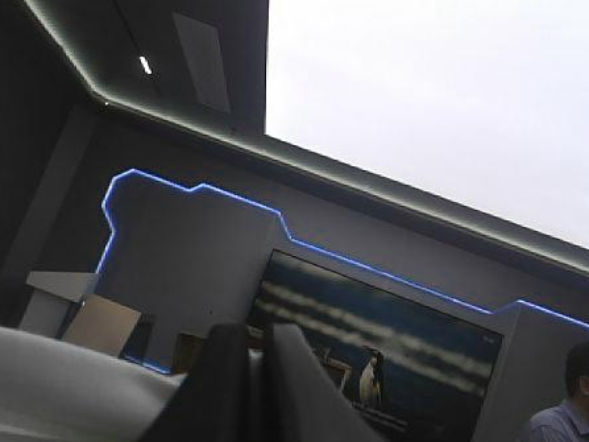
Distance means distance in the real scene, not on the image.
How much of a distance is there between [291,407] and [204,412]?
0.038 feet

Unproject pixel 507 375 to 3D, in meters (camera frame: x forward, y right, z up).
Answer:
(4.723, 1.471, -1.066)

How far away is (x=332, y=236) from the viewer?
4.765m

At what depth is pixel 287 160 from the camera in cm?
443.7

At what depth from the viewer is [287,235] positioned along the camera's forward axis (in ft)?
15.574

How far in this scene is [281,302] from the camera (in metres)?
4.709

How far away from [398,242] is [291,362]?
4.745 meters

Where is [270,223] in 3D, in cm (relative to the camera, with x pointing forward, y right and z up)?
(474.8, -17.3, -1.9)

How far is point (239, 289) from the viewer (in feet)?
15.311

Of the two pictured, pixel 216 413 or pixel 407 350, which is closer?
pixel 216 413

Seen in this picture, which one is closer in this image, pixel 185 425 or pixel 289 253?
pixel 185 425

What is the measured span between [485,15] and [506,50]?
8.05 inches

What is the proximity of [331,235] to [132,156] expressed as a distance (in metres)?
1.598

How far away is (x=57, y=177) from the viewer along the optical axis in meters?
4.741

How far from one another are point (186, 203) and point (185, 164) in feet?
1.043

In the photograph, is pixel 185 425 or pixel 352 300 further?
pixel 352 300

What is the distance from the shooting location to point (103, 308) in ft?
14.036

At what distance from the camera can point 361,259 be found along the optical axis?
187.31 inches

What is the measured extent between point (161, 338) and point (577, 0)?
349.7cm

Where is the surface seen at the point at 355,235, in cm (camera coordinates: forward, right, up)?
(477.5, 43.7, -10.4)

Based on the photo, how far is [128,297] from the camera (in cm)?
461.8
